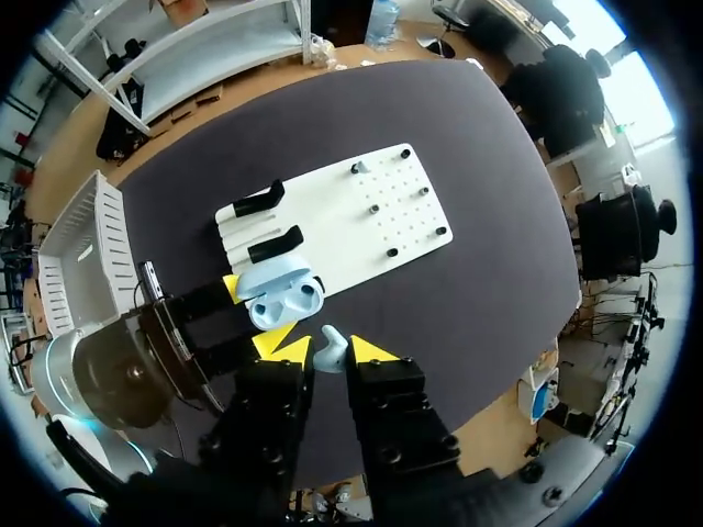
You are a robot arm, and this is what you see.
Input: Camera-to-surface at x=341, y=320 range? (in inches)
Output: 11.6
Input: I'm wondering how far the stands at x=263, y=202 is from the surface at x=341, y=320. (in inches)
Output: 7.0
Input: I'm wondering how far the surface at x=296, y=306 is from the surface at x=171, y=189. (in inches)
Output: 12.0
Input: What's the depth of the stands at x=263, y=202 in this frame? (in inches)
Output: 10.5
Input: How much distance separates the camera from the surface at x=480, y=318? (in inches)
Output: 12.2
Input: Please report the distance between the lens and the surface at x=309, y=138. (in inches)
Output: 12.0
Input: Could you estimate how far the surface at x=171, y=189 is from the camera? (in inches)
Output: 11.2
